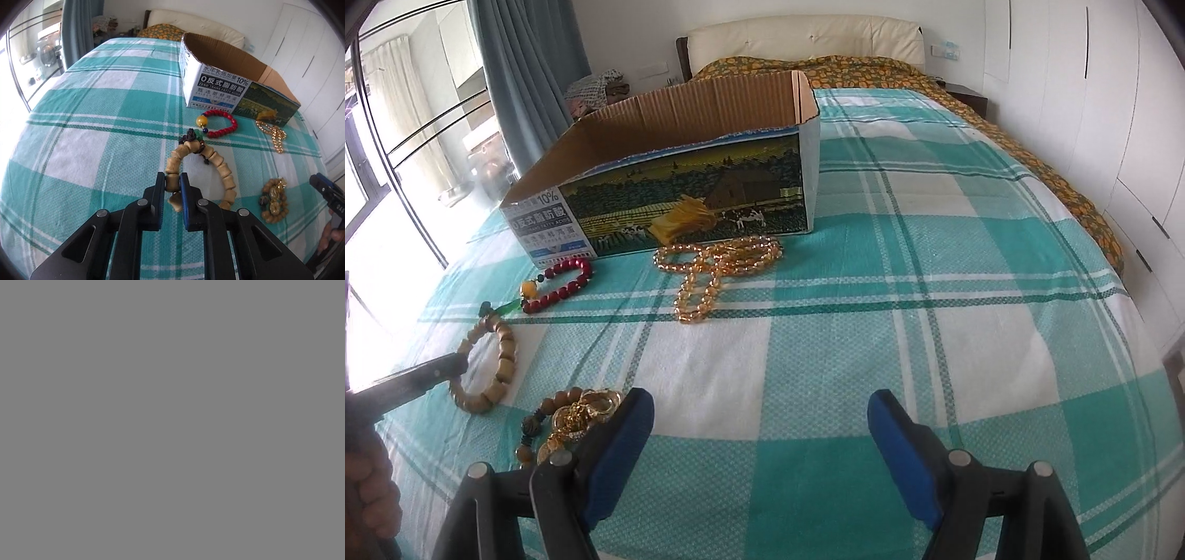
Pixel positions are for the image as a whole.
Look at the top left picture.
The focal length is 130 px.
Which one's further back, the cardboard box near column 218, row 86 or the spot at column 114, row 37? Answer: spot at column 114, row 37
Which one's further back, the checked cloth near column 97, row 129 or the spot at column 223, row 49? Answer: spot at column 223, row 49
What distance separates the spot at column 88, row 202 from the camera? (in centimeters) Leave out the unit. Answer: 10.5
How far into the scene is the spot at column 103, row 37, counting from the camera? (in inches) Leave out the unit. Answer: 52.1
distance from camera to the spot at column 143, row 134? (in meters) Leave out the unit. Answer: 0.166
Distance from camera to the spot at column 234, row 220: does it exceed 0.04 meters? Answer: yes
